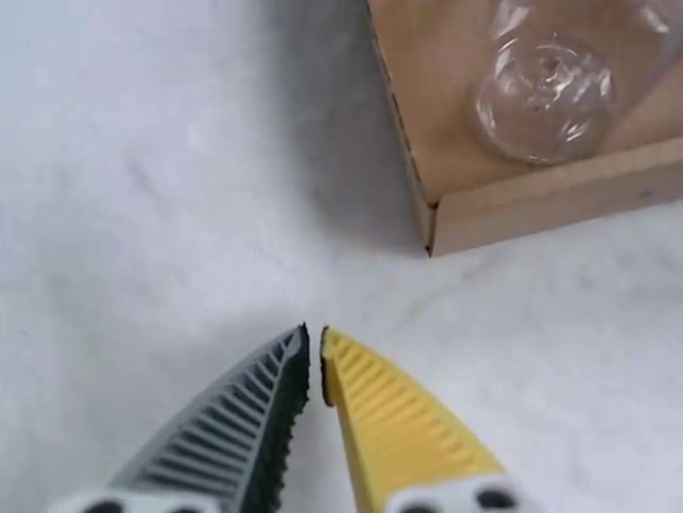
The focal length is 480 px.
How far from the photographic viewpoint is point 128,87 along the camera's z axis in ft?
0.660

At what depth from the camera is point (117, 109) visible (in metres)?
0.201

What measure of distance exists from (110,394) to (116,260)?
5.0 centimetres

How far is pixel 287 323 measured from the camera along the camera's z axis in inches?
6.64

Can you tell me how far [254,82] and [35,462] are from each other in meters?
0.164

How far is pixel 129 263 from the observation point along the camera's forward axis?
0.184 metres

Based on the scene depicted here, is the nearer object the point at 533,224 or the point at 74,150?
the point at 533,224

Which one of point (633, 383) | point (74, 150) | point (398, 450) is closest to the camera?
point (398, 450)

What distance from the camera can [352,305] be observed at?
168 mm

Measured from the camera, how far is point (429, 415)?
3.88 inches

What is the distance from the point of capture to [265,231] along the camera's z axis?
7.04 inches

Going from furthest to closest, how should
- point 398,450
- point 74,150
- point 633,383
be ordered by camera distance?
point 74,150 → point 633,383 → point 398,450

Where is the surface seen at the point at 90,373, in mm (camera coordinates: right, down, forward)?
(-92, 42, 177)

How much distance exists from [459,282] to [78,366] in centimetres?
14.1

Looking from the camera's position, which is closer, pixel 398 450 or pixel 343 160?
pixel 398 450

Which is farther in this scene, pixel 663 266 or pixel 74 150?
pixel 74 150

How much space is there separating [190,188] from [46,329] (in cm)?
7.6

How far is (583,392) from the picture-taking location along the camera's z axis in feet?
0.491

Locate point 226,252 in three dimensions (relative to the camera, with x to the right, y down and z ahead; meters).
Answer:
(-0.043, -0.002, 0.179)

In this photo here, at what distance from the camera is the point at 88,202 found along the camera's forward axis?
0.194m

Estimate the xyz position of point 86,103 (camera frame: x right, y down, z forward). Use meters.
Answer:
(-0.108, -0.066, 0.205)

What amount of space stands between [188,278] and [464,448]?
0.123 metres

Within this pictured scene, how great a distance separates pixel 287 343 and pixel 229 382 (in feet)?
0.075
